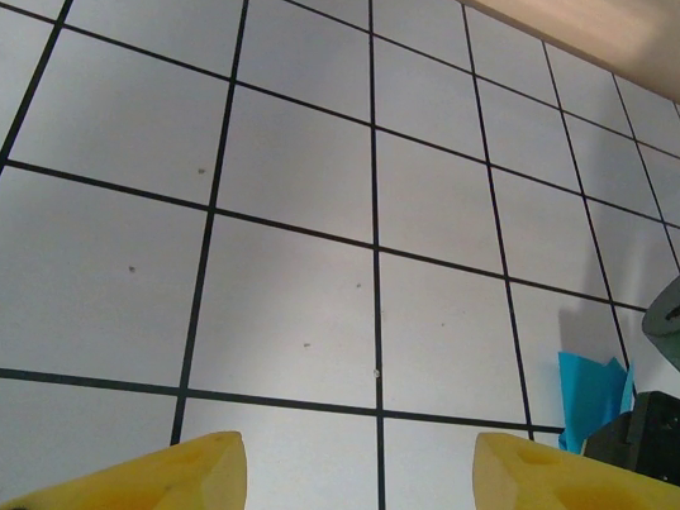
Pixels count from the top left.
In this image, the depth of point 238,338 is roughly 0.247 m.
Checking point 459,134 against the paper plane at pixel 588,400, the farther from the camera turns out to be point 459,134.
Measured from the camera, the closer of point 608,486 and point 597,252 is point 608,486.
